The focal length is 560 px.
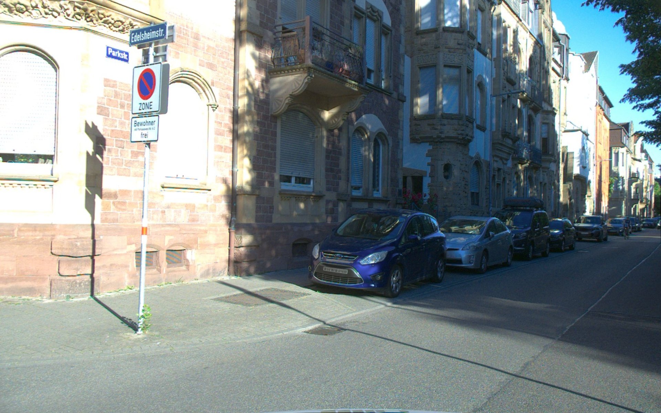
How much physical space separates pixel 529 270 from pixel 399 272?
825cm

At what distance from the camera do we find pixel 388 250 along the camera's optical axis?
34.8 feet

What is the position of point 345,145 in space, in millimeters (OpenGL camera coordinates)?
(278, 1560, -15753)

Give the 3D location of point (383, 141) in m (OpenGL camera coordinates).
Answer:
(1.60, 1.95, -18.63)

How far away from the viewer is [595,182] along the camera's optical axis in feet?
196

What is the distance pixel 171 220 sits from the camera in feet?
35.4

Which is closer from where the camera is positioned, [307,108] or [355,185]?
[307,108]

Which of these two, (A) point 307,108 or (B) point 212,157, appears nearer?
(B) point 212,157

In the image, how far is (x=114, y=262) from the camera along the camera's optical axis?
31.5ft

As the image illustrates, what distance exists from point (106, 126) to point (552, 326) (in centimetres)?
785

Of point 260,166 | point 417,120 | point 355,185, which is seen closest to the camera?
point 260,166

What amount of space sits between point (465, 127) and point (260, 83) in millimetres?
13822

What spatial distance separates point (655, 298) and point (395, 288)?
5.56 metres

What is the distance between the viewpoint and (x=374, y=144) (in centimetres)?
1773

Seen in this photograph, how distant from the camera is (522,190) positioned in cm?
3403

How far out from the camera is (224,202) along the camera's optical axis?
12.0 metres

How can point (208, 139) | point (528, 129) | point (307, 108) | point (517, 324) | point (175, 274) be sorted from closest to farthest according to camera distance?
1. point (517, 324)
2. point (175, 274)
3. point (208, 139)
4. point (307, 108)
5. point (528, 129)

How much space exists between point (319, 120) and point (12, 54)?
739 centimetres

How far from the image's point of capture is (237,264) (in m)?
12.1

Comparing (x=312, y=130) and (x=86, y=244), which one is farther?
(x=312, y=130)

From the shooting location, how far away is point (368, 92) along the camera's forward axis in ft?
57.3

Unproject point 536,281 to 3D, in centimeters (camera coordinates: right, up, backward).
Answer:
(512, -192, -1419)

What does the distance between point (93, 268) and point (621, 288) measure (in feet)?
37.3
